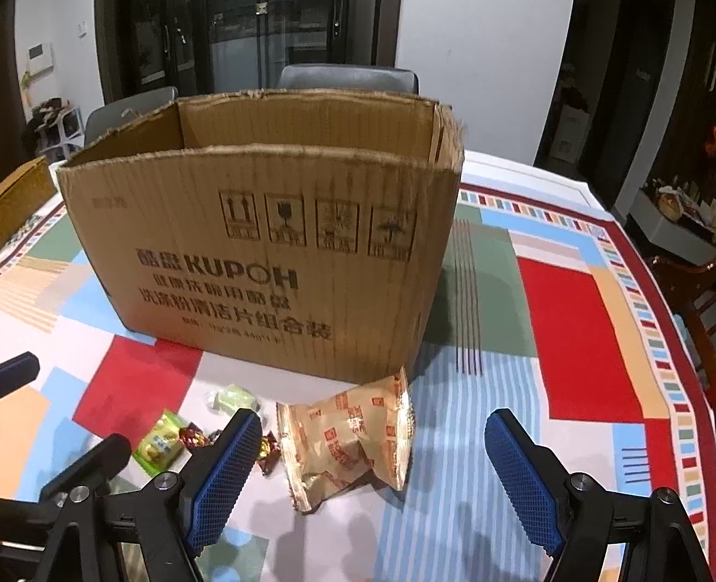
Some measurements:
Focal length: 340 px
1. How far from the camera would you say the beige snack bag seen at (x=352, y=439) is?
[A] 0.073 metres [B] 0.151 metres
[B] 0.151 metres
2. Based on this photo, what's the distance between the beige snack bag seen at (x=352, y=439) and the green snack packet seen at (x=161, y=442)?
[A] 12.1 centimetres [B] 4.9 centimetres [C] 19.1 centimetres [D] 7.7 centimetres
[A] 12.1 centimetres
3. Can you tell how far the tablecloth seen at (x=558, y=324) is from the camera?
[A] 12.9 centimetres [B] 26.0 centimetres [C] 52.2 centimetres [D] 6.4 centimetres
[B] 26.0 centimetres
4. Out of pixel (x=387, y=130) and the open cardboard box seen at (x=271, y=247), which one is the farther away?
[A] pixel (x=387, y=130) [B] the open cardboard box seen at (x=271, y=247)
[A] pixel (x=387, y=130)
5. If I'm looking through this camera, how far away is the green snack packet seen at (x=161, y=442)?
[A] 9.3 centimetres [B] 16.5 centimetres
[B] 16.5 centimetres
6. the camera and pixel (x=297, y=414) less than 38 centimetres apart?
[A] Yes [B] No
[A] Yes
